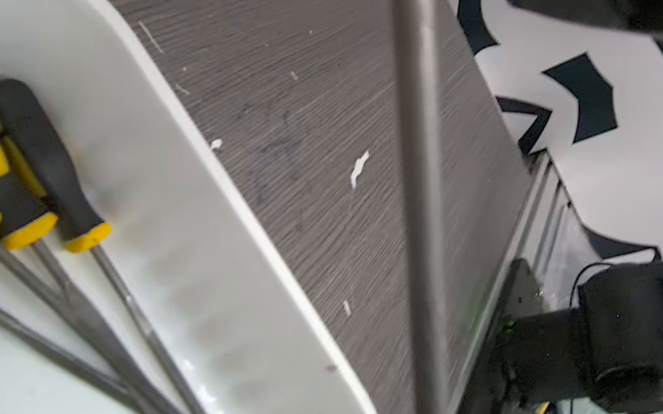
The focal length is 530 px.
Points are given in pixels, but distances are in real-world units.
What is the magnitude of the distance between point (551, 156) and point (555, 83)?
0.09 m

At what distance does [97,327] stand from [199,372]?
0.147 ft

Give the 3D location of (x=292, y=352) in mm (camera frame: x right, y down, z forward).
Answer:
(-13, 53, 221)

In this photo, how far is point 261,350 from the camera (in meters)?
0.23

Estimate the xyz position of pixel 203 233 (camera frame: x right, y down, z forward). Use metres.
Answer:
(-0.046, 0.008, 0.210)

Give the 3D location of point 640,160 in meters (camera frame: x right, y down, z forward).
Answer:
(0.380, -0.054, 0.603)

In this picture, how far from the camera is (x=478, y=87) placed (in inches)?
22.77

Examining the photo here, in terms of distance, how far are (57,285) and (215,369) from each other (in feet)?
0.22

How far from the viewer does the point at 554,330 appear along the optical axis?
0.39 m

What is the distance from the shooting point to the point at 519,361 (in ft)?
1.34

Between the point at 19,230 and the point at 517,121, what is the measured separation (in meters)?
0.59

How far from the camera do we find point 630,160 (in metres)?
0.61

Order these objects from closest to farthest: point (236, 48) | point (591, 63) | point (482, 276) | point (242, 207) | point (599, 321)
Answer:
point (242, 207)
point (236, 48)
point (599, 321)
point (482, 276)
point (591, 63)

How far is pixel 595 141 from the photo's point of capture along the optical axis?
620mm

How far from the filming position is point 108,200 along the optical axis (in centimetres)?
21.9

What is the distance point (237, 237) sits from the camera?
20.5 centimetres

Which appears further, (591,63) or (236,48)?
(591,63)

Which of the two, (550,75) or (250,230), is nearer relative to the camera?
(250,230)

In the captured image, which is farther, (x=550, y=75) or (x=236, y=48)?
(x=550, y=75)

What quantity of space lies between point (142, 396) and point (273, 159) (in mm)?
136

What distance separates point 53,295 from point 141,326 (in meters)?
0.04

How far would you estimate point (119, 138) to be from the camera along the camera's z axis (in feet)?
0.66

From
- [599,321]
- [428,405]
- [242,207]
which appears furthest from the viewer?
[599,321]
